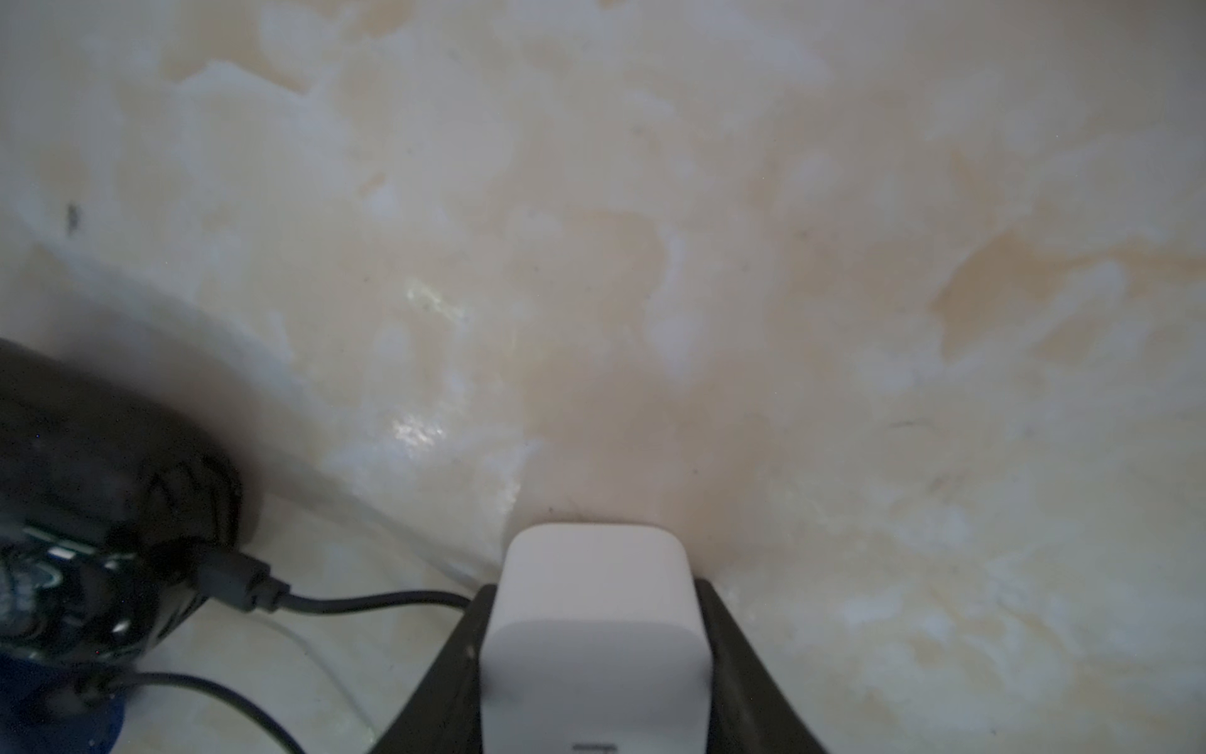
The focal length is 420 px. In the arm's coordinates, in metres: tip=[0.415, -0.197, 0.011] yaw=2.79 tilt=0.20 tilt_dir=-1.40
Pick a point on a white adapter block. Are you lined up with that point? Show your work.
White adapter block: at (597, 653)
Spot straight below the gripper: (597, 606)
Gap right in the image ~ 0.002 m
Gap up in the image ~ 0.015 m (as if seen from straight overhead; perspective puts the point's pixel below the landing spot)
Image right, in the arm's axes = (cos(yaw), sin(yaw)) = (cos(2.79), sin(2.79)) = (-0.939, 0.344)
Image up, in the arm's axes = (-sin(yaw), cos(yaw)) = (-0.344, -0.939)
Move = gap right * image right + gap up * image up = 0.002 * (-0.939, 0.344) + 0.015 * (-0.344, -0.939) = (-0.007, -0.013) m
Goal = tip + move = (0.415, -0.197) + (-0.007, -0.013) = (0.408, -0.210) m
Length of the move = sqrt((-0.007)**2 + (-0.013)**2) = 0.015 m
Lined up (within 0.02 m)? 0.015 < 0.02, so yes
